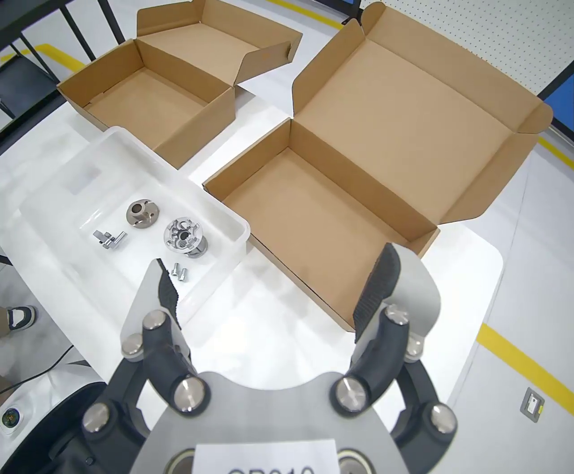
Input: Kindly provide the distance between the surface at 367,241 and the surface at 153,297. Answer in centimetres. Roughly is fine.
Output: 37 centimeters.
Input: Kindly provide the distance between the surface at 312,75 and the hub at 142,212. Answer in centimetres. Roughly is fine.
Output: 38 centimeters.
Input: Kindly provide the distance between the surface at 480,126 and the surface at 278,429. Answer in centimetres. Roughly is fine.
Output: 48 centimeters.
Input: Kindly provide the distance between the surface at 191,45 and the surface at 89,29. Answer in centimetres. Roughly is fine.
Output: 199 centimeters.
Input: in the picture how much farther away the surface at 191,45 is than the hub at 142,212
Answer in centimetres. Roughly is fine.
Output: 11 centimeters.
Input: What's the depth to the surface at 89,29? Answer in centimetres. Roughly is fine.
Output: 146 centimeters.
